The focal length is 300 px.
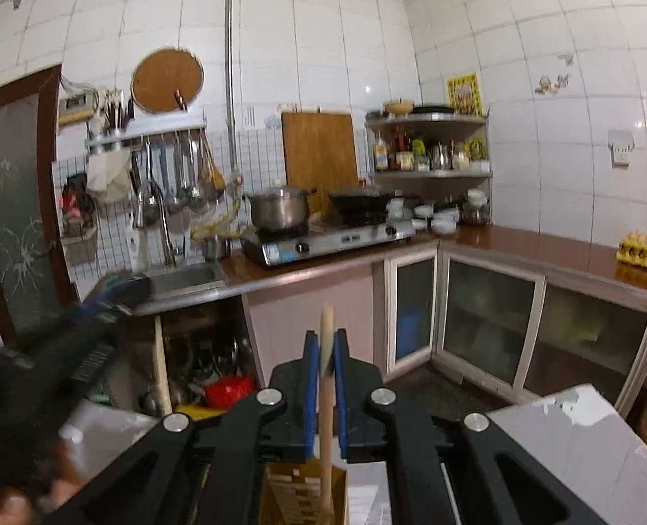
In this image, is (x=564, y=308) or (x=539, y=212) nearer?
(x=564, y=308)

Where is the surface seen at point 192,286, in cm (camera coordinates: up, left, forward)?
(-8.3, 44.7, 97.1)

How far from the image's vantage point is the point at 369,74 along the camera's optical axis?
165.8 cm

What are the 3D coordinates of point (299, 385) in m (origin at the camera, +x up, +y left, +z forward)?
(-0.036, 0.007, 0.084)

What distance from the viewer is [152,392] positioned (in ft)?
3.46

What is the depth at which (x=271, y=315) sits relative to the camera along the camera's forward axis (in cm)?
106.3

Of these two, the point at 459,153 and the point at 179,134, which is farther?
the point at 459,153

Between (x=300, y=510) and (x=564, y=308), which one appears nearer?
(x=300, y=510)

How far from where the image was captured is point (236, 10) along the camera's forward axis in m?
1.19

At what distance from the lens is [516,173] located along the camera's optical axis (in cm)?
141.4

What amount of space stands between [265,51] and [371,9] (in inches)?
36.82

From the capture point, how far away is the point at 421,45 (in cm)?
171.0

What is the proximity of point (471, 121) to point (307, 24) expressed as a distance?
44.41 inches

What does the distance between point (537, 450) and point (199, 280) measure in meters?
1.07

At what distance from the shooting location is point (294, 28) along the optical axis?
4.488 feet

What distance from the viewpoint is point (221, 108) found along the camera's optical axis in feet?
4.30

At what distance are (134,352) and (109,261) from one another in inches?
18.66

